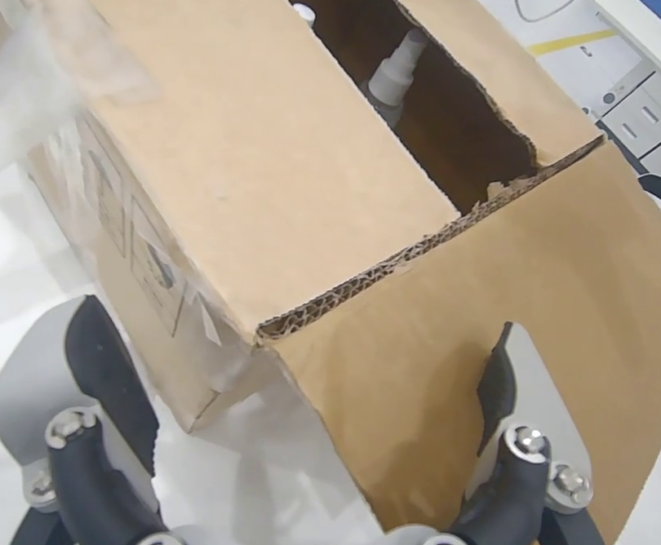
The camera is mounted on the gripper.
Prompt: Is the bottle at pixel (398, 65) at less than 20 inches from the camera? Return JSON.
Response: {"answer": true}

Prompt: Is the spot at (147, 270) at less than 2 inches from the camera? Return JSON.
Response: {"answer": false}

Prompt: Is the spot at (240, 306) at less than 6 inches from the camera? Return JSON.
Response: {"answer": true}

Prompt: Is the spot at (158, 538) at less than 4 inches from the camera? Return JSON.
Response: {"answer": true}

